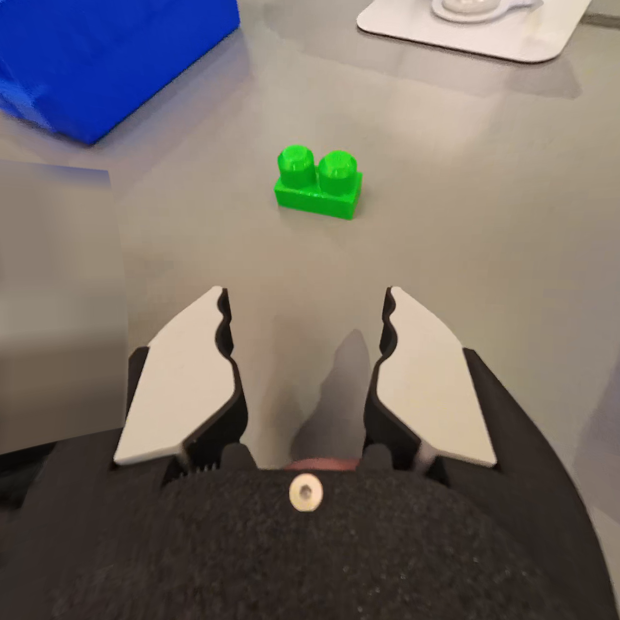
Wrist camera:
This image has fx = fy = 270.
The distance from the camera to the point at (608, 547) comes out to 4.9in.
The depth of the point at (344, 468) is 5.7in.
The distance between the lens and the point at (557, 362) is 6.2in.
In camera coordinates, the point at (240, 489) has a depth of 2.0in.
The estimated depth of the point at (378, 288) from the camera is 7.3in.
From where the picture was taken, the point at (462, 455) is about 2.3in away.
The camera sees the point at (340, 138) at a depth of 9.9in.
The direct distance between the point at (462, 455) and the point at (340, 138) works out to 10.7in.
